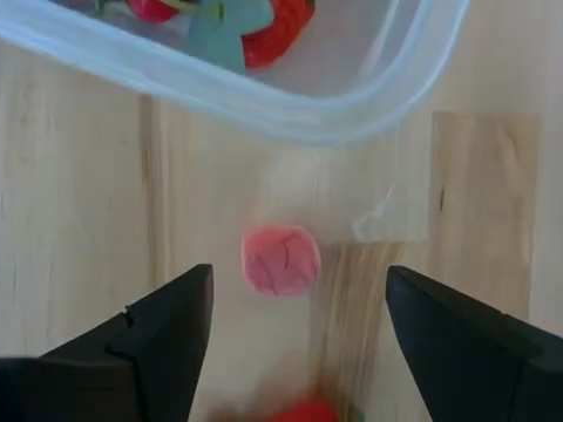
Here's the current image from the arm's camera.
the spot at (446, 271) depth: 16.6 cm
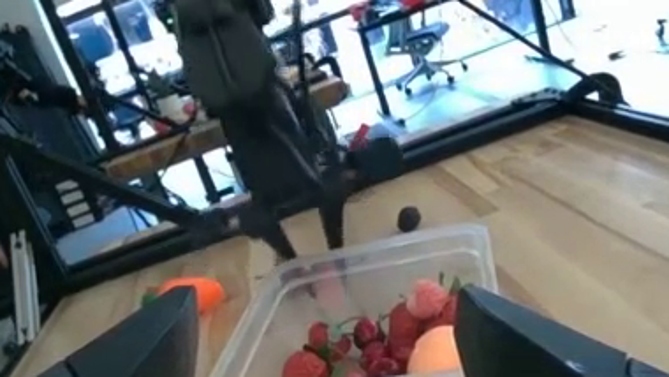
the spot at (97, 319) depth: 65.1 cm
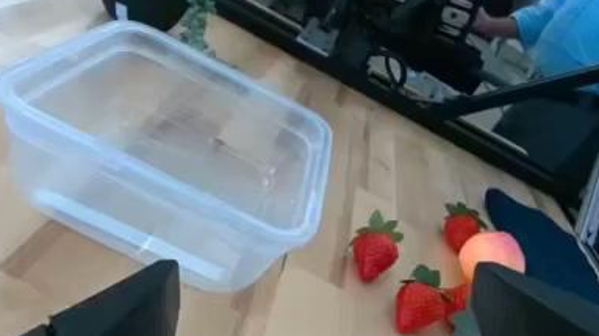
the spot at (232, 324) depth: 26.6 cm
